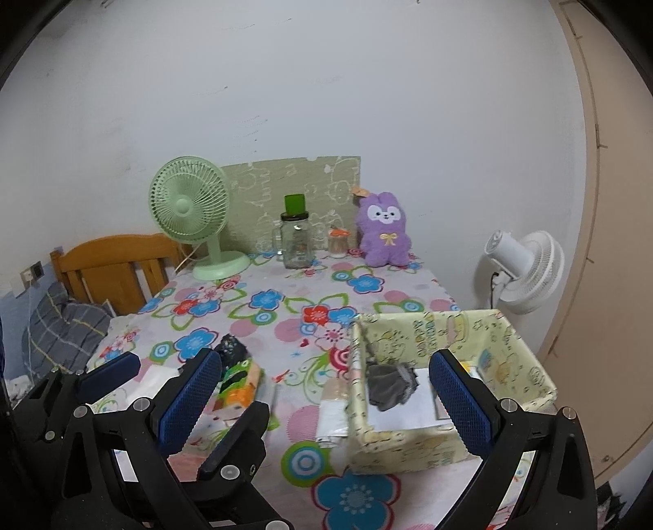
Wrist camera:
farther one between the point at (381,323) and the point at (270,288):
The point at (270,288).
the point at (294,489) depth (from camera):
18.1 centimetres.
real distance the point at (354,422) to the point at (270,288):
43.0 centimetres.
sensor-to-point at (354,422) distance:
16.3 centimetres.
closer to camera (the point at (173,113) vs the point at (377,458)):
The point at (377,458).
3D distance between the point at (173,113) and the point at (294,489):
94.1 centimetres.
